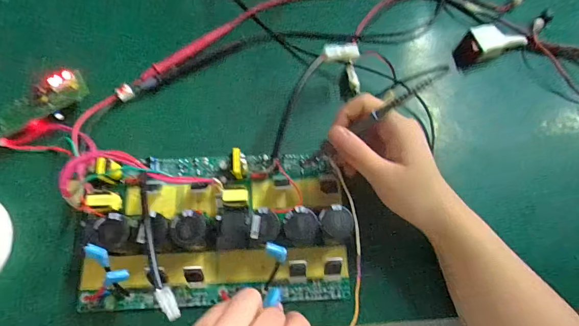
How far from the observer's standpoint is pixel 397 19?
422 millimetres

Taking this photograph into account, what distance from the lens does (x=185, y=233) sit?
0.287 m

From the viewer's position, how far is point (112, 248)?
0.280 metres

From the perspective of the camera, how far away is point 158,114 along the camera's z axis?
37.8cm

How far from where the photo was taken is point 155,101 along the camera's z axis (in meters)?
0.380

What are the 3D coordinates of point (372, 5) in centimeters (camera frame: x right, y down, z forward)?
(10.0, -18.8, 42.2)

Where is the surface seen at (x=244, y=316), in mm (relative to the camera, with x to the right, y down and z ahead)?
(-31, 105, 242)

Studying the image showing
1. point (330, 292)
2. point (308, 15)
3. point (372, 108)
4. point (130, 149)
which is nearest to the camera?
point (372, 108)

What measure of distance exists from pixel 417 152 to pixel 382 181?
3.7 cm

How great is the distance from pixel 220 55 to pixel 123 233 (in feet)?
0.718

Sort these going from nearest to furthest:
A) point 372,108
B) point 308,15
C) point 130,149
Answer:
1. point 372,108
2. point 130,149
3. point 308,15

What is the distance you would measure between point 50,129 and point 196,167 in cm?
15.4

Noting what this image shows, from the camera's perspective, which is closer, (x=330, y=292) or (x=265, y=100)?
(x=330, y=292)

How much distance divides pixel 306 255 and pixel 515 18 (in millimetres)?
376

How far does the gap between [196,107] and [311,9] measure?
180 mm

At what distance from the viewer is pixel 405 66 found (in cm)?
40.4

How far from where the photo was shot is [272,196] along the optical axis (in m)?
0.349

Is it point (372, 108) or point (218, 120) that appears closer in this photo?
point (372, 108)

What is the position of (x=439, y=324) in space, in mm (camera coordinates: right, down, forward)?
(137, 148, 322)

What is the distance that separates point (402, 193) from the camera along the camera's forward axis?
280 millimetres

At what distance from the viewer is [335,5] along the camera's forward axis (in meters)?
0.421

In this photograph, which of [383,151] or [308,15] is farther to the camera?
[308,15]

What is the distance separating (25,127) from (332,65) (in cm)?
31.9
